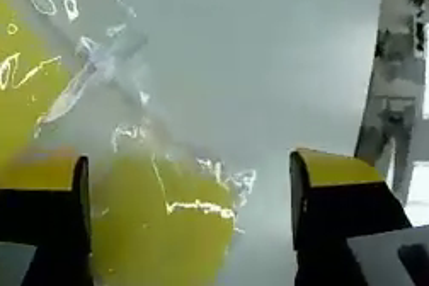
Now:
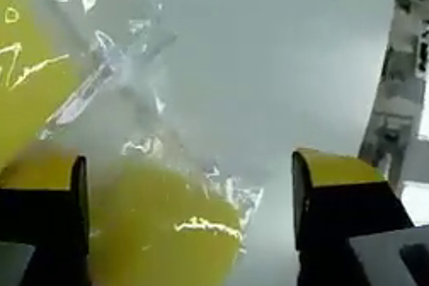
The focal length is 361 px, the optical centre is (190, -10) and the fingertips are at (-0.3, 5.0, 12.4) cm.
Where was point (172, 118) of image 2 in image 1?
[157, 108]
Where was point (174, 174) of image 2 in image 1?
[164, 158]
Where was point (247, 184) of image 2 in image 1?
[239, 168]
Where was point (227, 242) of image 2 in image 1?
[220, 221]
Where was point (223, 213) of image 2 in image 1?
[215, 194]
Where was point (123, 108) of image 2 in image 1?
[110, 99]
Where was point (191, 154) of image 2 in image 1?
[179, 139]
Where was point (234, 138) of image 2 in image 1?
[228, 132]
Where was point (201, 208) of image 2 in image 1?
[192, 189]
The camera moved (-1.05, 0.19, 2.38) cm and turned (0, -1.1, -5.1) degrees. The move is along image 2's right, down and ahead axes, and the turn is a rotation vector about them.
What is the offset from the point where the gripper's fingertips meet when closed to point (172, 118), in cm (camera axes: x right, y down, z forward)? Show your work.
In image 1: (157, 108)
Lens distortion: small
With the camera's turn undone = (157, 108) rotated by (0, 1.1, 5.1) degrees = (154, 105)
Shift in x = 154 − 172 = -18 px
Pixels from centre = 154 − 190 = -36 px
Depth = (focal length × move right − pixels from centre × move ahead) / shift = (361 × (-1.05) − (-36) × 2.38) / (-18) = (-379.05 − (-85.68)) / (-18) = -293.37 / (-18) = 16.3 cm
Right of the camera ≈ -0.9 cm
Down from the camera ≈ 6.0 cm
From the fingertips = (right, down, depth) − fingertips = (-0.9, 6.0, 16.3) − (-0.3, 5.0, 12.4) = (-0.6, 1.0, 3.9) cm
Would closing now pinch that exact spot? no
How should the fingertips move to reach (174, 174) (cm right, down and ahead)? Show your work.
In image 1: (164, 158)
Lens distortion: too large to triangulate
Depth ≈ 13.9 cm
Right of the camera ≈ -0.7 cm
Down from the camera ≈ 7.8 cm
From the fingertips = (right, down, depth) − fingertips = (-0.7, 7.8, 13.9) − (-0.3, 5.0, 12.4) = (-0.4, 2.8, 1.5) cm
Would closing now pinch that exact spot? no
